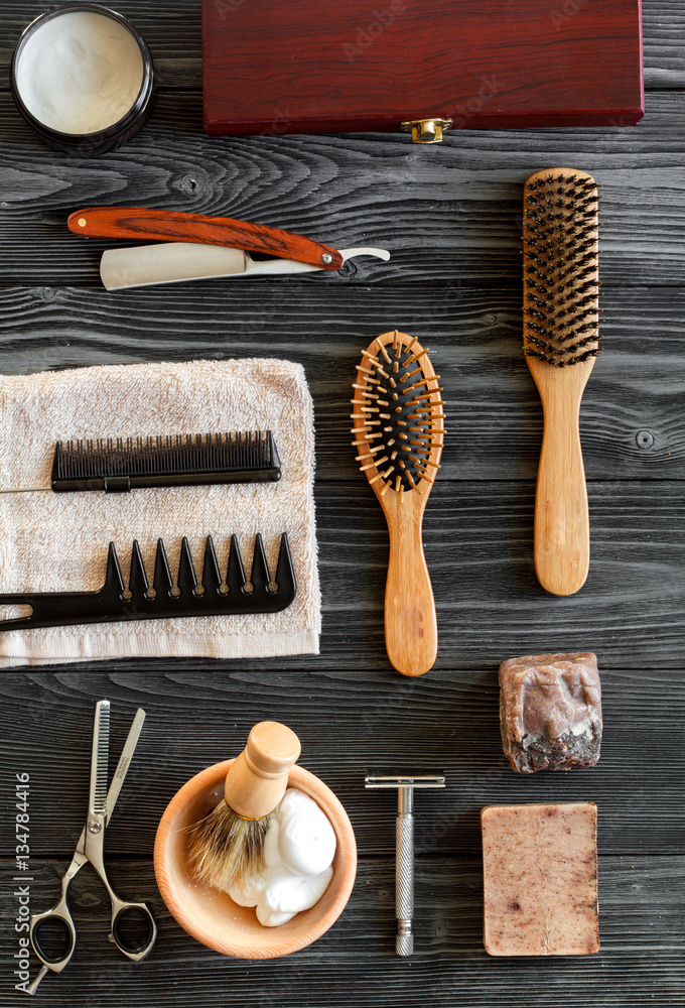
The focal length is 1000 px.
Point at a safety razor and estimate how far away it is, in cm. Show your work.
Position in the image: (404, 849)
Edges: (404, 954), (406, 776)
Size in pixels = √((406 − 404)² + (954 − 776)²) = 178 px
True size ≈ 9.5 cm
Depth = focal length × true size / size in pixels = 1000 × 9.5 / 178 = 53.4 cm
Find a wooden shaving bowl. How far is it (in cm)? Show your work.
Position in the image: (217, 903)
Edges: (154, 849), (346, 903)
Size in pixels = √((346 − 154)² + (903 − 849)²) = 199 px
True size ≈ 9.7 cm
Depth = focal length × true size / size in pixels = 1000 × 9.7 / 199 = 48.7 cm
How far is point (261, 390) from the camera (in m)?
0.55
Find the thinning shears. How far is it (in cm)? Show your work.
Position in the image: (97, 857)
Edges: (60, 972), (109, 702)
Size in pixels = √((109 − 60)² + (972 − 702)²) = 274 px
True size ≈ 14.9 cm
Depth = focal length × true size / size in pixels = 1000 × 14.9 / 274 = 54.4 cm
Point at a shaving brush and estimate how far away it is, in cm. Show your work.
Position in the image: (244, 809)
Edges: (208, 884), (284, 725)
Size in pixels = √((284 − 208)² + (884 − 725)²) = 176 px
True size ≈ 8.5 cm
Depth = focal length × true size / size in pixels = 1000 × 8.5 / 176 = 48.3 cm
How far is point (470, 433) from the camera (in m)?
0.56
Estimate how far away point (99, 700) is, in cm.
55.6
